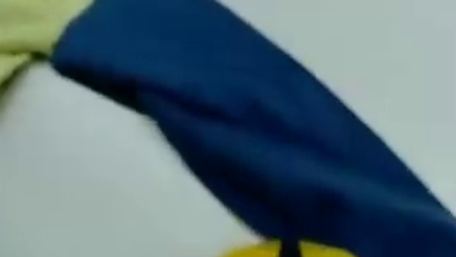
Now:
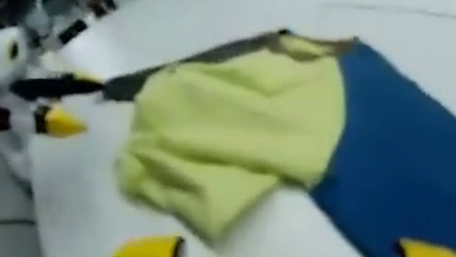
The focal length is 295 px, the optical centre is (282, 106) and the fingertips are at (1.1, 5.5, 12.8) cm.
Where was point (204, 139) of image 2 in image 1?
out of view
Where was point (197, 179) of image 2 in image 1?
out of view
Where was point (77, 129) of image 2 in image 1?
out of view
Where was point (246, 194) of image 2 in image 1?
[1, 72]
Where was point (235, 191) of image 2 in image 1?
out of view
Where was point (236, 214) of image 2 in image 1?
out of view
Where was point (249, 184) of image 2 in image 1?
[5, 64]
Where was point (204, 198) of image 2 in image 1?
out of view
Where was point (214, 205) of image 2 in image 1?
out of view
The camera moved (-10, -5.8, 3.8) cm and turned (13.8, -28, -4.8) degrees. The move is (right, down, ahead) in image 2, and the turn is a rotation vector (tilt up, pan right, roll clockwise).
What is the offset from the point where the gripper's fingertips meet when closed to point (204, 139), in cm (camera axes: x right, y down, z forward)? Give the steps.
Same point in image 1: out of view, so can't triangulate
Depth by eye ≈ 26.1 cm
Right of the camera ≈ -7.2 cm
Down from the camera ≈ 3.0 cm
Offset = (right, down, depth) - fingertips = (-7.2, 3.0, 26.1) - (1.1, 5.5, 12.8) = (-8.3, -2.5, 13.3) cm
Between the fingers? no
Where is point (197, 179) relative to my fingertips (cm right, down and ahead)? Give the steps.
Same point in image 1: out of view, so can't triangulate
Depth by eye ≈ 21.6 cm
Right of the camera ≈ -6.6 cm
Down from the camera ≈ 5.6 cm
Offset = (right, down, depth) - fingertips = (-6.6, 5.6, 21.6) - (1.1, 5.5, 12.8) = (-7.7, 0.1, 8.8) cm
Between the fingers? no
